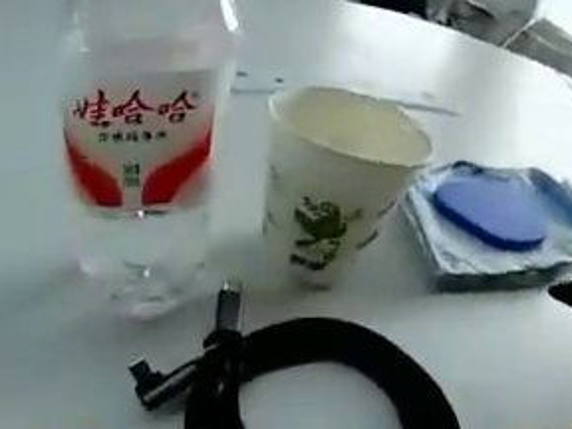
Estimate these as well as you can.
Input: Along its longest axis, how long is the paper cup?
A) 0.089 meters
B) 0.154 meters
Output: A
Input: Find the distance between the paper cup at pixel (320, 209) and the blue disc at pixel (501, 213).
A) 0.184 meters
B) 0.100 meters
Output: A
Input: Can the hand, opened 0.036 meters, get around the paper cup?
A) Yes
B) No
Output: B
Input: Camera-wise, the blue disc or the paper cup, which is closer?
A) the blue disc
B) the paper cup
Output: B
